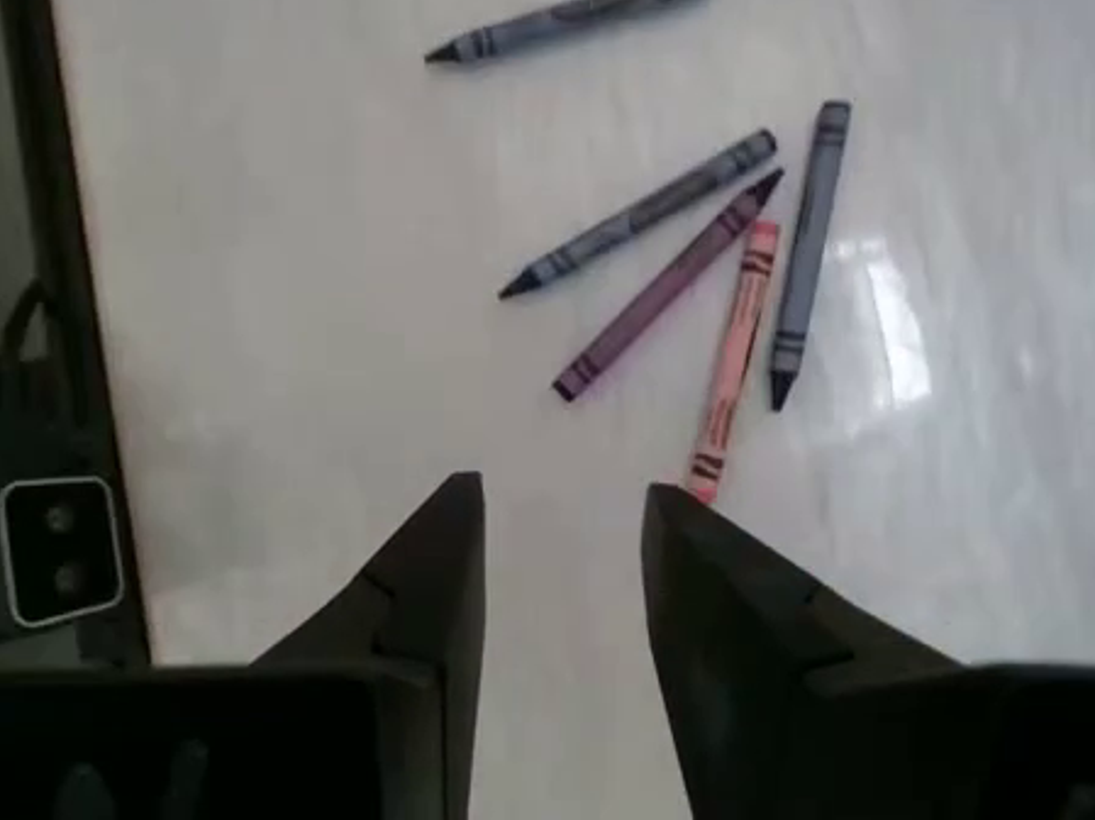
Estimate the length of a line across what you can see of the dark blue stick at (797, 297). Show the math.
Actual span ≈ 9.1 cm
Endpoints: (775, 408), (836, 102)
Span in the image = sqrt((836 - 775)^2 + (408 - 102)^2) = 312 px
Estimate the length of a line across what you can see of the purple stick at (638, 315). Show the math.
Actual span ≈ 9.2 cm
Endpoints: (560, 394), (782, 172)
Span in the image = sqrt((782 - 560)^2 + (394 - 172)^2) = 314 px
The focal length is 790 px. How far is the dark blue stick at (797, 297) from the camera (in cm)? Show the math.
Distance = focal length * actual span / span in the image = 790 * 9.1 / 312 = 23.0 cm
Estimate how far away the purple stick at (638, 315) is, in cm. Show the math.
Distance = focal length * actual span / span in the image = 790 * 9.2 / 314 = 23.1 cm
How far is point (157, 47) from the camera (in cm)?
28.1
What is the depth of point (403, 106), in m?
0.259
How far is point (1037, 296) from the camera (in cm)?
21.5
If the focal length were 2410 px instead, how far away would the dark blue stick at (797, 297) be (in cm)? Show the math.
Distance = focal length * actual span / span in the image = 2410 * 9.1 / 312 = 70.3 cm
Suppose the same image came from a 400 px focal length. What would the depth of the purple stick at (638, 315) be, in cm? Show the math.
Distance = focal length * actual span / span in the image = 400 * 9.2 / 314 = 11.7 cm
